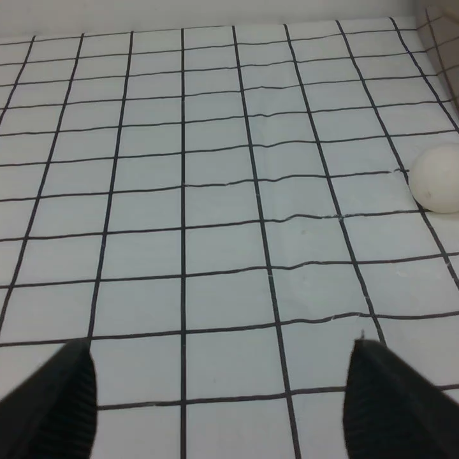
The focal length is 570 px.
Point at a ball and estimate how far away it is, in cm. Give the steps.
Pixel: (445, 171)
Edges: (433, 147), (458, 210)
Span in the image = √((458 - 433)² + (210 - 147)²) = 68 px
True span ≈ 3.8 cm
Distance = focal length × true span / span in the image = 570 × 3.8 / 68 = 31.9 cm
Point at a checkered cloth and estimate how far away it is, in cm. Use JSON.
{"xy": [45, 204], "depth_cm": 34.6}
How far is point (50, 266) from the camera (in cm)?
30.9
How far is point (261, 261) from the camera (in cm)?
30.8
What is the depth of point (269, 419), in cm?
24.3
